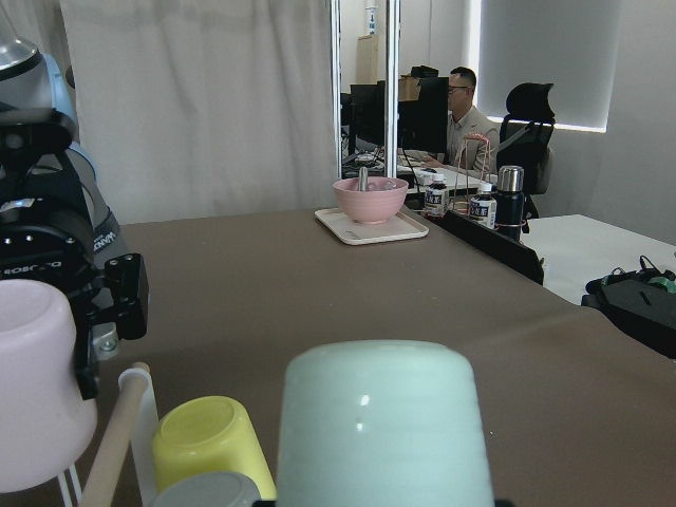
Input: Now find how far the point at (337, 194) is from the point at (359, 205).
A. 8 cm
B. 16 cm
Output: A
Input: Now find how far the point at (318, 479) is from the point at (369, 193).
A. 53 cm
B. 26 cm
C. 109 cm
Output: C
Input: Now find how far the point at (156, 370) is from the point at (21, 118).
A. 42 cm
B. 9 cm
C. 4 cm
D. 19 cm
Output: A
Input: Please determine whether the point at (437, 408) is closer to the camera than the point at (21, 118).
A. Yes
B. No
Output: A
Input: Give me the depth of the point at (369, 193).
A. 119 cm
B. 188 cm
C. 297 cm
Output: A
Input: I wonder if the point at (318, 479) is further away from the camera than the point at (337, 194).
A. Yes
B. No
Output: B
Input: distance from camera to the point at (359, 205)?
A. 122 cm
B. 67 cm
Output: A
